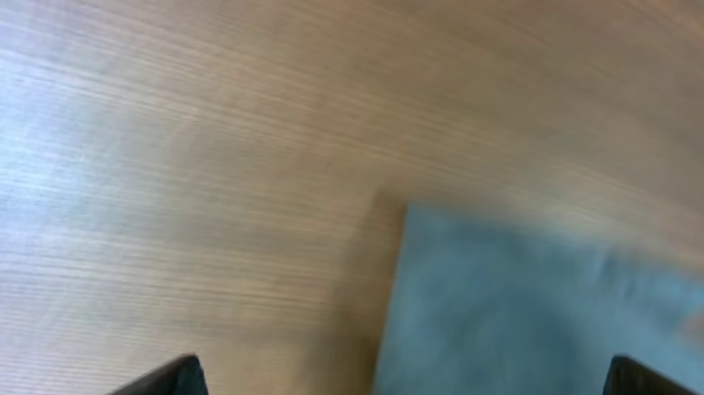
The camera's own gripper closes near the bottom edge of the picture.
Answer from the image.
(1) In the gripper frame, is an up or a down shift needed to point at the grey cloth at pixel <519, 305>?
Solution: down
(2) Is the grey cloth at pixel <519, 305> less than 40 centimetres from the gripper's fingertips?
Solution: yes
